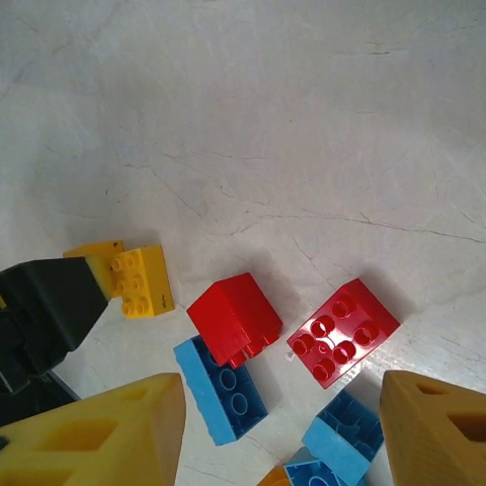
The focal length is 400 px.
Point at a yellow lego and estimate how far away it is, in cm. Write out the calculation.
Location: (141, 278)
Edge pixels: (134, 250), (148, 315)
Size in the image = sqrt((148 - 134)^2 + (315 - 250)^2) = 66 px
Actual size ≈ 4.6 cm
Depth = focal length * actual size / size in the image = 400 * 4.6 / 66 = 27.9 cm
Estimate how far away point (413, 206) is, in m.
0.186
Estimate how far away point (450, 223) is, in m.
0.179
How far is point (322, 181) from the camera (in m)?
0.211
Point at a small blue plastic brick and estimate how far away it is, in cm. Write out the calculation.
Location: (229, 402)
Edge pixels: (196, 336), (243, 433)
Size in the image = sqrt((243 - 196)^2 + (433 - 336)^2) = 108 px
Actual size ≈ 6.3 cm
Depth = focal length * actual size / size in the image = 400 * 6.3 / 108 = 23.3 cm
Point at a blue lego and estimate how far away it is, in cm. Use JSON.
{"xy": [305, 470], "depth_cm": 21.2}
